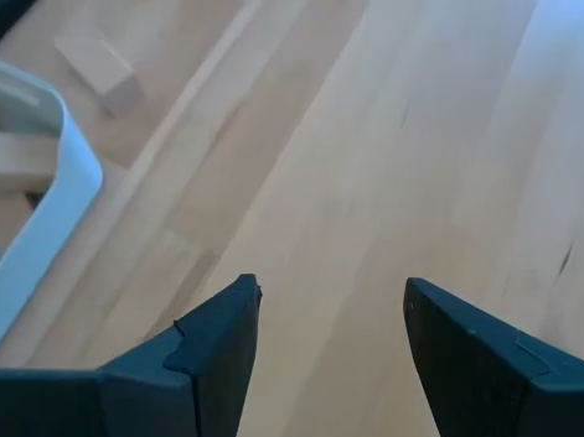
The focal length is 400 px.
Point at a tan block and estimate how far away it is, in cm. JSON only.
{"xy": [11, 154], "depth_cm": 25.1}
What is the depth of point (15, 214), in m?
0.266
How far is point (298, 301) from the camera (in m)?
0.288
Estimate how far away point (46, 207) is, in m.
0.236
